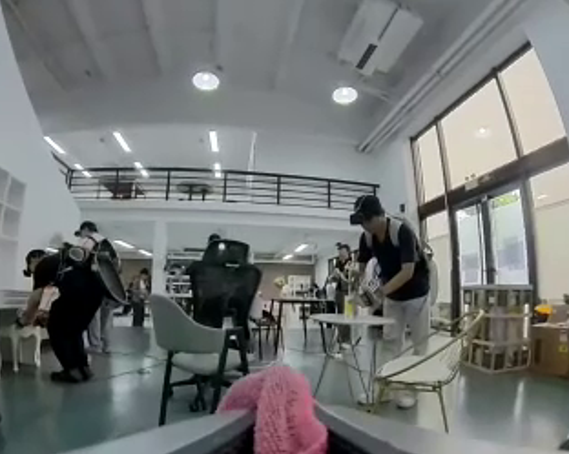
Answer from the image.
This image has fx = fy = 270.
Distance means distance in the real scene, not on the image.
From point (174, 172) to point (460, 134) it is 6.12 meters.
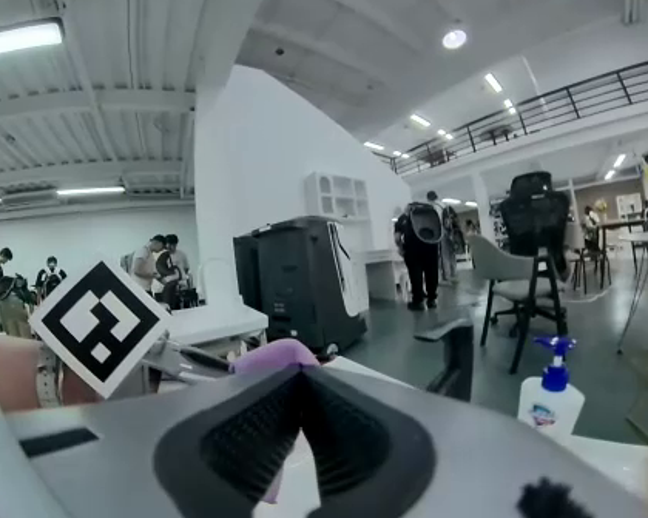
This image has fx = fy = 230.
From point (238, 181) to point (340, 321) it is 1.84 meters.
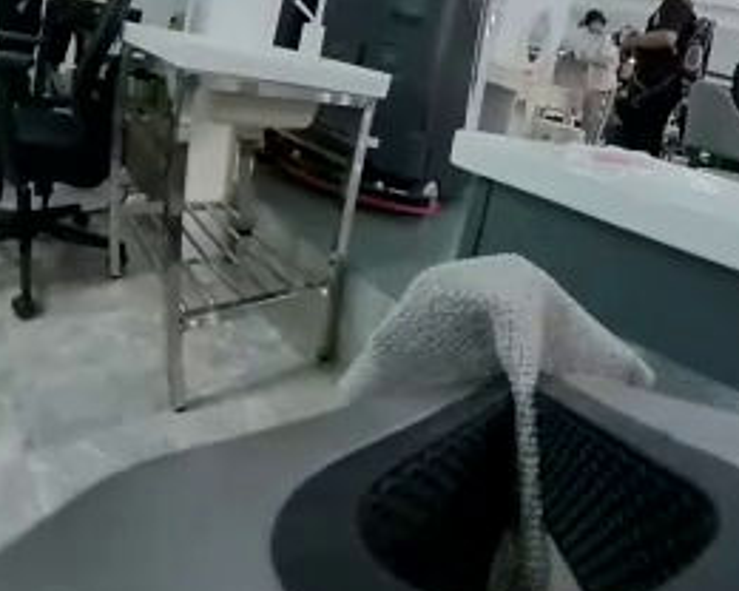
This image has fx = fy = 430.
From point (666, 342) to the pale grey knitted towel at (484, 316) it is 0.23 meters.
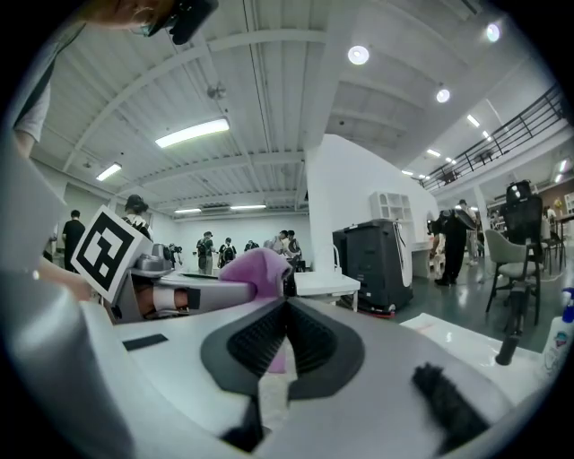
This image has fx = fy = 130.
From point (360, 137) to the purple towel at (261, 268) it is 7.57 meters.
